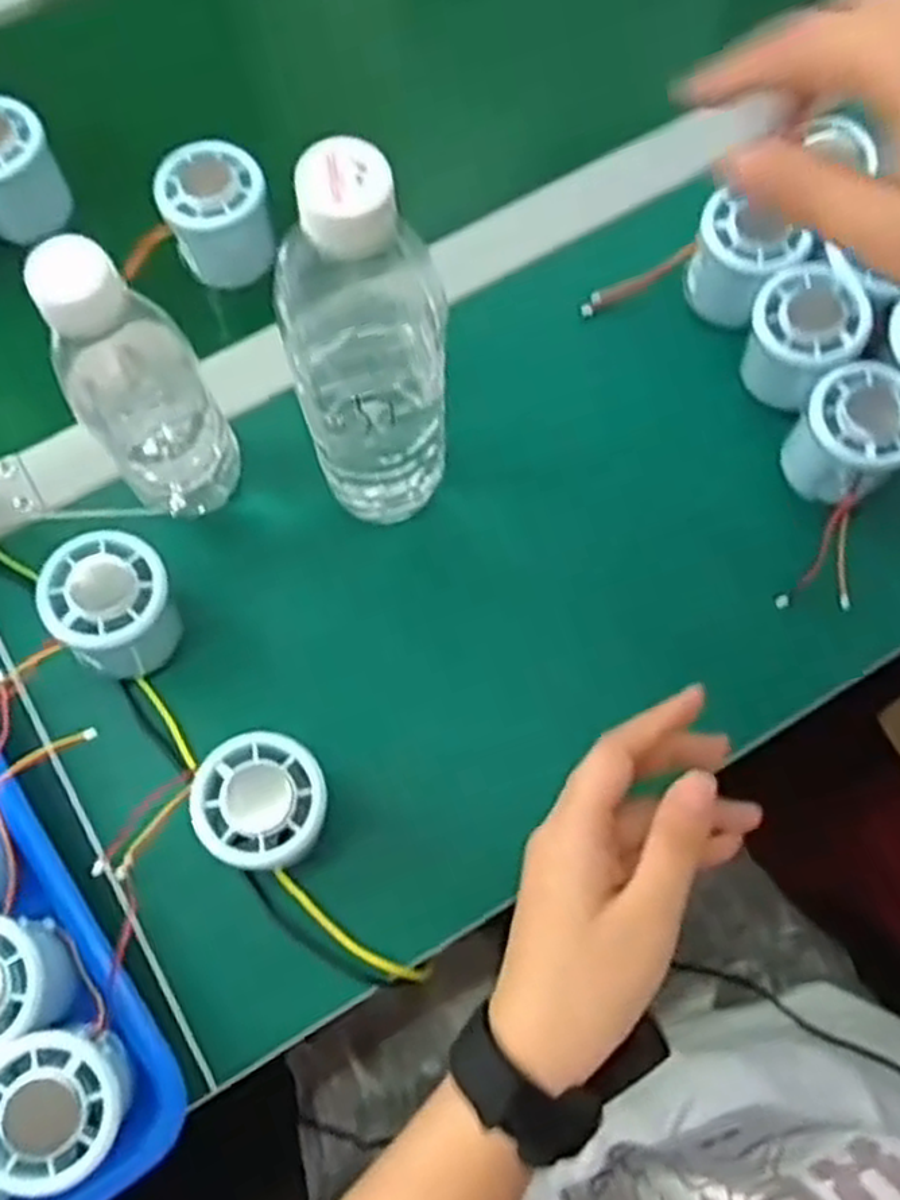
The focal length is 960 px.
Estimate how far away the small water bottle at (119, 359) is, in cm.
44.7
